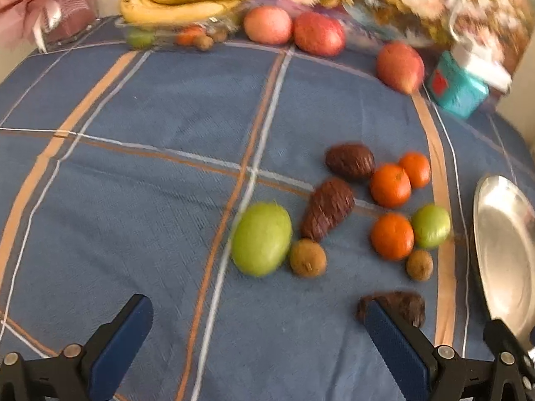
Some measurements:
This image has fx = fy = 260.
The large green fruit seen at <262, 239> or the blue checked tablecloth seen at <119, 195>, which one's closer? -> The large green fruit
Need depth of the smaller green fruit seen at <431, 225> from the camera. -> About 17.0 centimetres
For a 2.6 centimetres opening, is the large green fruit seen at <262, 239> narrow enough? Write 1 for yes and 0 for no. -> 0
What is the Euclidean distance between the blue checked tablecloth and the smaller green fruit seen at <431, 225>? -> About 25.8 centimetres
